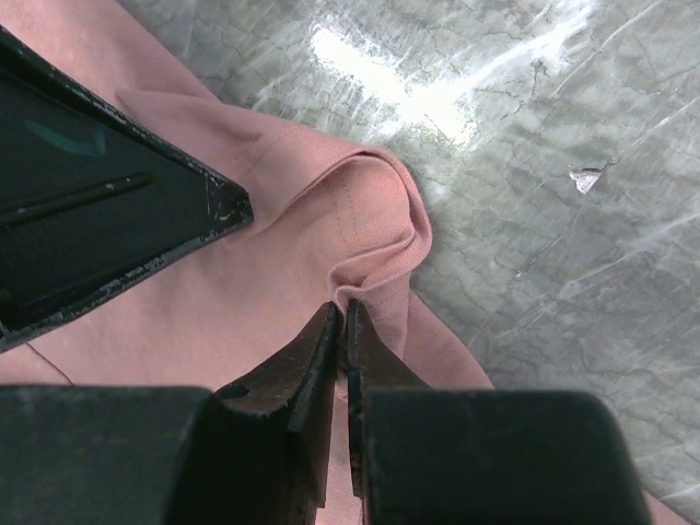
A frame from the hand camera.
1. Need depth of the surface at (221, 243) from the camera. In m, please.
It's about 0.158 m away.
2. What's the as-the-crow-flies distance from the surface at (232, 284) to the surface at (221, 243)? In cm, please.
Best guess: 1.6 cm.
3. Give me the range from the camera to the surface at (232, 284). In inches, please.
It's about 6.4 in away.
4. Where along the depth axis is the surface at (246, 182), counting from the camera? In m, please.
I'd estimate 0.148 m.
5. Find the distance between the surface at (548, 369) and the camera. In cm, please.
Roughly 14.4 cm from the viewpoint.
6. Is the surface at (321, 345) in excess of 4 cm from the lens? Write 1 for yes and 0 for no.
1
